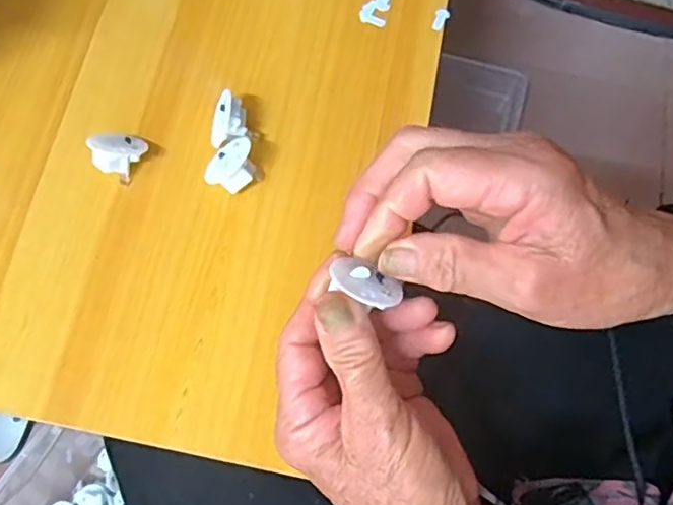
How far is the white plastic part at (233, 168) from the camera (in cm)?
35.3
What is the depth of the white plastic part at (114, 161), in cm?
35.5
